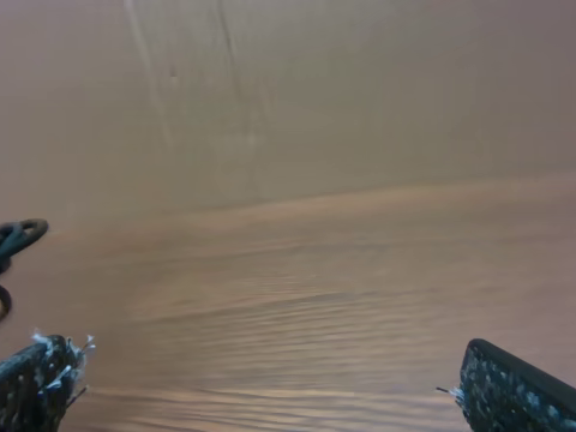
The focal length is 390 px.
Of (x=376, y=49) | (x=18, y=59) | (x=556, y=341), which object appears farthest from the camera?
(x=18, y=59)

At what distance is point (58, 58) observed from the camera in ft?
1.956

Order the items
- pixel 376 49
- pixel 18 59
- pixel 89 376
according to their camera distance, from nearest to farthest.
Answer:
pixel 89 376, pixel 376 49, pixel 18 59

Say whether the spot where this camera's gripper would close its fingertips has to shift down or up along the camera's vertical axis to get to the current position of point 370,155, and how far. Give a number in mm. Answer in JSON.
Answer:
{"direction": "up", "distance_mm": 127}

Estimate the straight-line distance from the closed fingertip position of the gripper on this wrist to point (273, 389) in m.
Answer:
0.241

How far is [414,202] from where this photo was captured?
55.7cm

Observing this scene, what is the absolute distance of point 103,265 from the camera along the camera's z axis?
552mm

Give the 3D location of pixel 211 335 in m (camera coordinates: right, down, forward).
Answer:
(-0.075, 0.117, 0.381)

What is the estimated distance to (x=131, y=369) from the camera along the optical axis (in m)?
0.359

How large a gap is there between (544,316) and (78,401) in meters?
0.407

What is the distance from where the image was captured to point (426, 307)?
36.5 centimetres

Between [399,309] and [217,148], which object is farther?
[217,148]

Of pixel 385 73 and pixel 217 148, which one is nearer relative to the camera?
pixel 385 73

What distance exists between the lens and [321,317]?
1.239ft

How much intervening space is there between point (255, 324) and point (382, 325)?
122 mm

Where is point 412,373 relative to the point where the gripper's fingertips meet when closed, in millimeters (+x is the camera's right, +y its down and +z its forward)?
(99, 87, 208)

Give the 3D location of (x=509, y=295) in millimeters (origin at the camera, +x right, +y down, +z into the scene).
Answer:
(202, 73, 361)

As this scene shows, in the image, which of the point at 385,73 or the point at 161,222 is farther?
the point at 161,222

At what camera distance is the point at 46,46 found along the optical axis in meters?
0.590

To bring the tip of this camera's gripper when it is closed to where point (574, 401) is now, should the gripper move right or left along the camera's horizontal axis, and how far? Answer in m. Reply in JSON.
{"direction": "right", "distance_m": 0.050}

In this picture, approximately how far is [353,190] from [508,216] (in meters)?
0.223

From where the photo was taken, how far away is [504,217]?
0.480m

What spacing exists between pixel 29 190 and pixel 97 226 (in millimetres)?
159

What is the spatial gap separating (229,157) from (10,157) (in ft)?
1.369

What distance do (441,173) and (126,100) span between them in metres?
0.504

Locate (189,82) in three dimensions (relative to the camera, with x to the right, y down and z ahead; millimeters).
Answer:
(-151, -204, 586)

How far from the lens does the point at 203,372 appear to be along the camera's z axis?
34.1 cm
